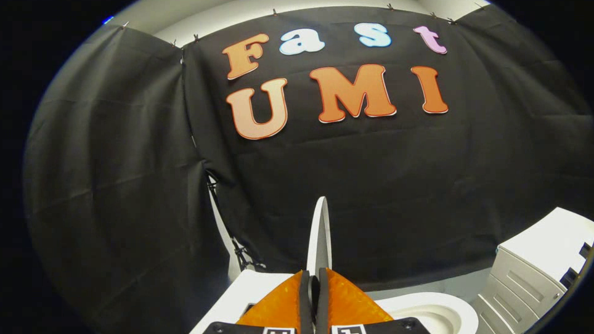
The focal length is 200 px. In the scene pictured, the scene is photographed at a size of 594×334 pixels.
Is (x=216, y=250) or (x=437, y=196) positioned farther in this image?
(x=216, y=250)

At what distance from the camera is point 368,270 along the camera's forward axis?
106.0 cm

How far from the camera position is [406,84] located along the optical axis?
2.923 feet

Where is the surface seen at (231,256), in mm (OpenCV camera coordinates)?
(-479, 711, 1252)

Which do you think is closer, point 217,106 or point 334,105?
point 334,105

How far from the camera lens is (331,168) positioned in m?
1.016

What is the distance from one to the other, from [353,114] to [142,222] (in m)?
1.144

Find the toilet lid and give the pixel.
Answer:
(320, 233)

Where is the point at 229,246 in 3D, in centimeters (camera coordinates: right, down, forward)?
(-48.5, 61.9, 125.2)

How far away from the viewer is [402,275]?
1.017m

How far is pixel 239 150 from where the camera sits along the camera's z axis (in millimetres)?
1146

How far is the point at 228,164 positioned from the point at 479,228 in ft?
5.560

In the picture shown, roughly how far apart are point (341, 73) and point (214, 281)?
1.535 m

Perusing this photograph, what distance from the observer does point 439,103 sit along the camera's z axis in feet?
2.836

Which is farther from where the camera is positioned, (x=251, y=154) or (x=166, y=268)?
(x=251, y=154)

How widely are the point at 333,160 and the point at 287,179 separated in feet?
0.897

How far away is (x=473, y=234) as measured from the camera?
2.846 ft

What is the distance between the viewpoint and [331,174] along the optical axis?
1.021 meters
